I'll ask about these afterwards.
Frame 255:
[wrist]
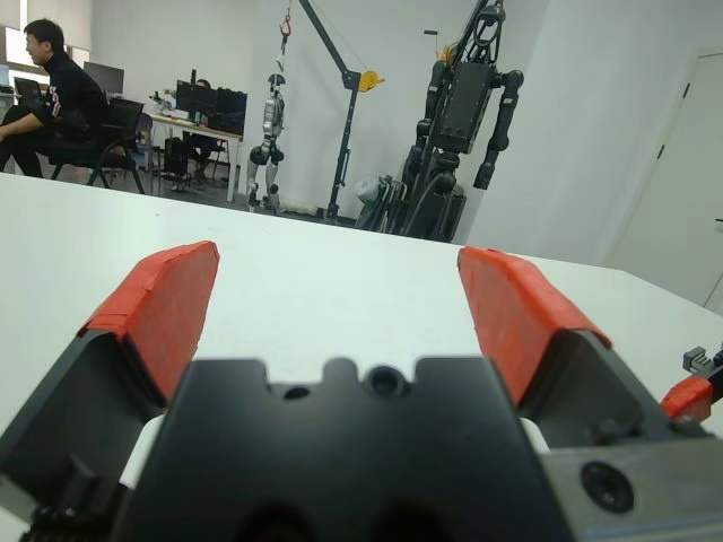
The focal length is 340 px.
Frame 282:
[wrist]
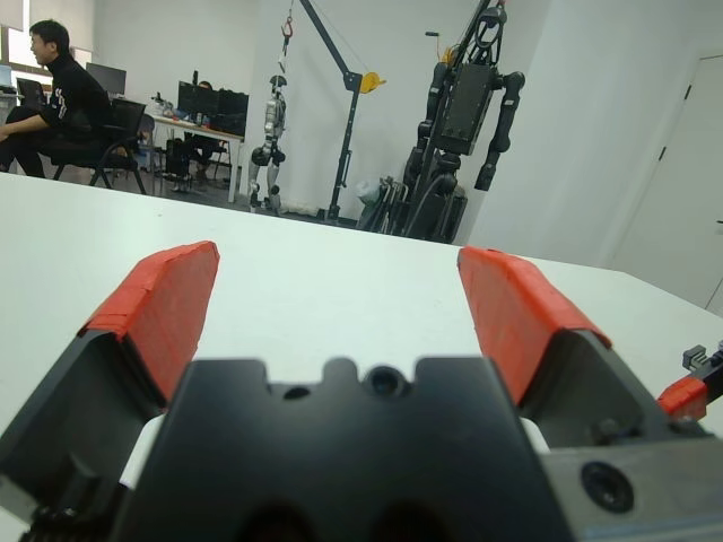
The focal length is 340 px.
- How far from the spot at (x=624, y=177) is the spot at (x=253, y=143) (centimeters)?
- approximately 323.3 centimeters
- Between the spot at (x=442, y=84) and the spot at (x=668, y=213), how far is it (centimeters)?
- approximately 220.6 centimeters
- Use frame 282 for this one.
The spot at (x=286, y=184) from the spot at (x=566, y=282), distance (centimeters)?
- approximately 290.4 centimeters
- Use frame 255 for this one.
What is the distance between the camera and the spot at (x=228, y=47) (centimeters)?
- approximately 323.3 centimeters
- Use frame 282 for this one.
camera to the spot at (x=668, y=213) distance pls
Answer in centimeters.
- approximately 265.5 centimeters
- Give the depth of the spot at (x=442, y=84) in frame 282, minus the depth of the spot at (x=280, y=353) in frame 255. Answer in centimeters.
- 175.1 centimeters
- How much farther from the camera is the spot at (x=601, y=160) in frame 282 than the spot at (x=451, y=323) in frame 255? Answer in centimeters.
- 246.4 centimeters
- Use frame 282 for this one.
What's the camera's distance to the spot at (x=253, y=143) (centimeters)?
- approximately 301.0 centimeters
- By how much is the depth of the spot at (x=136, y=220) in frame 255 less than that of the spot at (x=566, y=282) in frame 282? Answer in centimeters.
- 25.8 centimeters
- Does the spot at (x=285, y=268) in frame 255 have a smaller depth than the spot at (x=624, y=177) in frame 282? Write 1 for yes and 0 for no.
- 1
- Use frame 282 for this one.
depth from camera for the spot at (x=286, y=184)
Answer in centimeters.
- approximately 326.0 centimeters
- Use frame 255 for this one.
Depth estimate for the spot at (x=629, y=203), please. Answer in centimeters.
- approximately 298.8 centimeters
